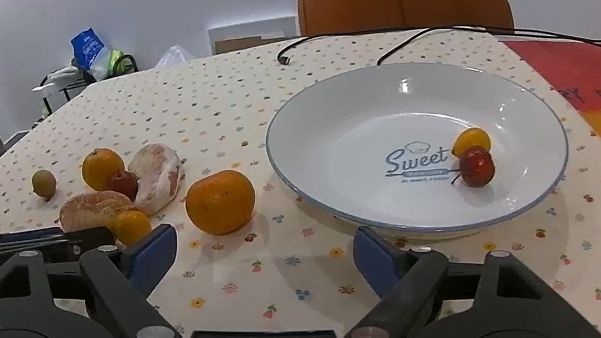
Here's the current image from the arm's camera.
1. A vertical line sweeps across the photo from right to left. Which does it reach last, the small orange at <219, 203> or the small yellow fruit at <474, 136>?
the small orange
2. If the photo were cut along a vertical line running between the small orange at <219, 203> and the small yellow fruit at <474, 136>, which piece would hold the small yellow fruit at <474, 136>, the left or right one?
right
